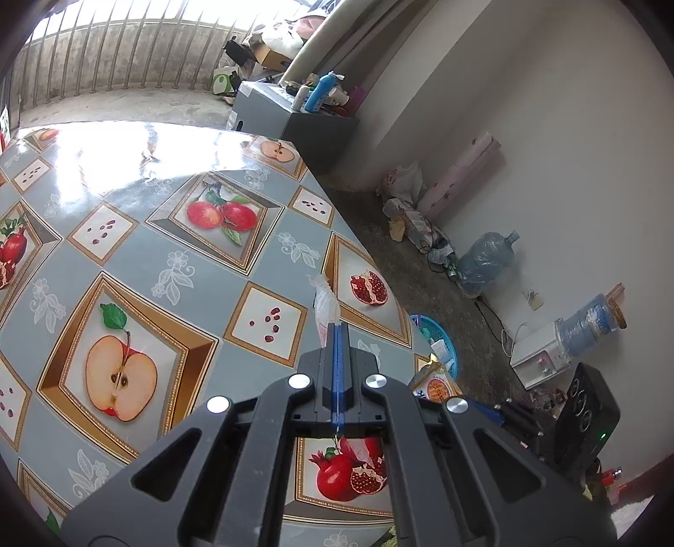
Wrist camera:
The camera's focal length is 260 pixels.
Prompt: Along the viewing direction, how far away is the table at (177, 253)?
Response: around 22 cm

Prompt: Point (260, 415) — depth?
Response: around 6 cm

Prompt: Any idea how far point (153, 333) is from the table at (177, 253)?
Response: around 9 cm

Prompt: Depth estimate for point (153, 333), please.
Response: around 17 cm

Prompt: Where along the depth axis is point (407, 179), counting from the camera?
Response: around 158 cm

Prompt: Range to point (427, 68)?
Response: around 98 cm

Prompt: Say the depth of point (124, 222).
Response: around 20 cm

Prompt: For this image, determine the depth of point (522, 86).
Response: around 105 cm

